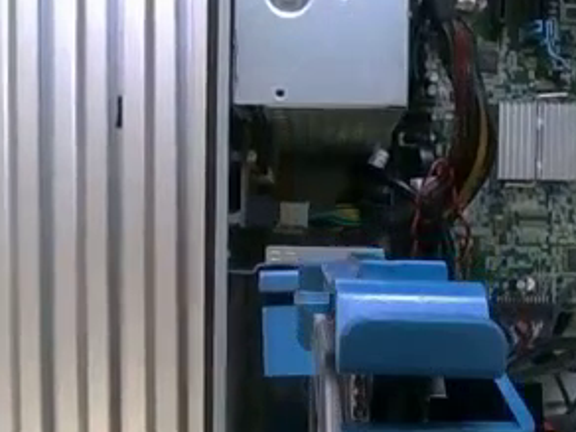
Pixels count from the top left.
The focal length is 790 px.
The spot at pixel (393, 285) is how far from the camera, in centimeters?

Its depth is about 9.9 cm.

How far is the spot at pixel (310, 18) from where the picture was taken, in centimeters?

Looks like 28.3 cm.

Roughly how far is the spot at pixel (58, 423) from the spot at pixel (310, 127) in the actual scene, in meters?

Roughly 0.237 m.

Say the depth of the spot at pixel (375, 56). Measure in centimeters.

28.2 cm.

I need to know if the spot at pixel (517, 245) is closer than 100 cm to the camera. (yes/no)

Yes

